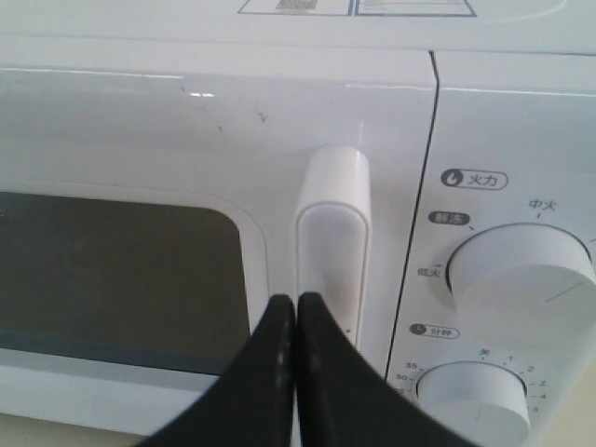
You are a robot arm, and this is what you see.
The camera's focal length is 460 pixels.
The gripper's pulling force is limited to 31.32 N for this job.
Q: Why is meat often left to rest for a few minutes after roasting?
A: Resting helps the meat keep its juices when it is cut.
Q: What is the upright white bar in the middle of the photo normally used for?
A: Pulling the door open
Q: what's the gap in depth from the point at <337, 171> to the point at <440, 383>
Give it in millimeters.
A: Along the depth axis, the point at <440, 383> lies beyond the point at <337, 171> by 68 millimeters.
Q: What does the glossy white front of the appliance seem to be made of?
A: It seems to be made of plastic.
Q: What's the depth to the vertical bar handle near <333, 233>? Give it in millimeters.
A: From the look of it, the vertical bar handle near <333, 233> is 127 millimeters from the camera.
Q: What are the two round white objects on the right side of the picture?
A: Control knobs
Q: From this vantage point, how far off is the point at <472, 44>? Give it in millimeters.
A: The camera sees the point at <472, 44> at a depth of 150 millimeters.
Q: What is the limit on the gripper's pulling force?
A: The pulling force is limited to 31.32 N.
